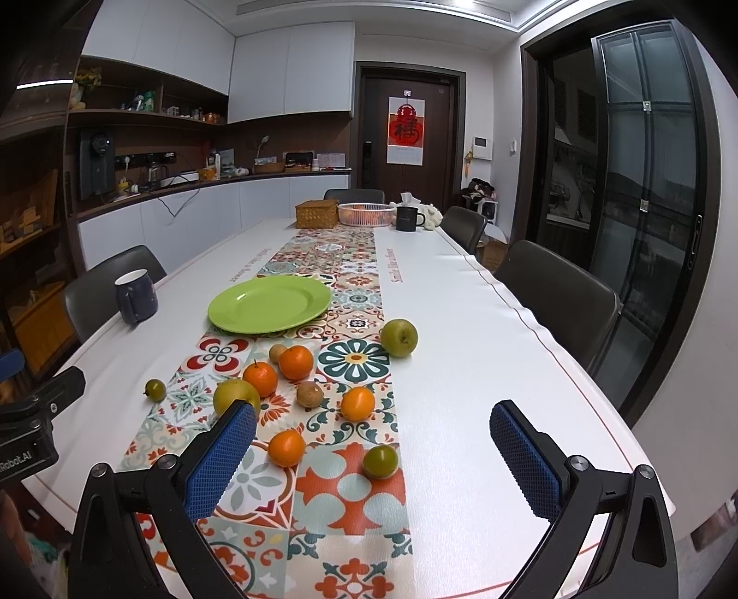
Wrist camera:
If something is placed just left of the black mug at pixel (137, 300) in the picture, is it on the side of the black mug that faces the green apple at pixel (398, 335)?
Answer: no
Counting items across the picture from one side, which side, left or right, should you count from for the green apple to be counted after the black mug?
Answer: left
